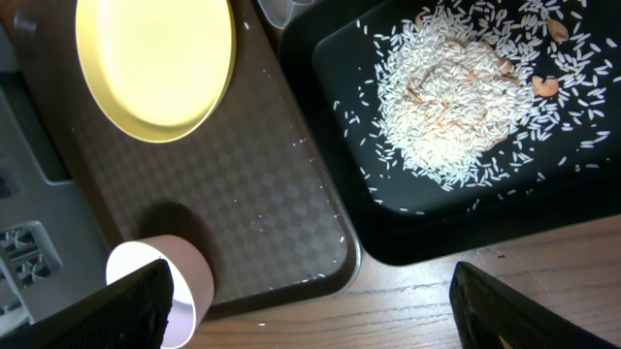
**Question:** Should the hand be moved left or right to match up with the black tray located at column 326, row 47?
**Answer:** right

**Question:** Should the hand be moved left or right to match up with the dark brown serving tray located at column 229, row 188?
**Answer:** left

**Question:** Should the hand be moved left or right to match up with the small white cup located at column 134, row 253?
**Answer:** left

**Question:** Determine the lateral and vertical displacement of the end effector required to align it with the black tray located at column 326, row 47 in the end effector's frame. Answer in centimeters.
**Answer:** 1.4 cm right, 5.8 cm up

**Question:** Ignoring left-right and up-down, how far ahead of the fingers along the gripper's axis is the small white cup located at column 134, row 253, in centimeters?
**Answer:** roughly 18.0 cm

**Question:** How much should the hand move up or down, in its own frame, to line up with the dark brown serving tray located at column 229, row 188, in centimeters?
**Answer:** 7.1 cm down

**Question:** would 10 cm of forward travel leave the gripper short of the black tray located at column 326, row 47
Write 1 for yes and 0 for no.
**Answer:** 1

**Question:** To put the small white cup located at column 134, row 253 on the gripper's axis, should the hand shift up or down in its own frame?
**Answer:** down

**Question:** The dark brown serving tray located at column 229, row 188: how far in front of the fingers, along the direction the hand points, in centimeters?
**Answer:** roughly 20.2 cm

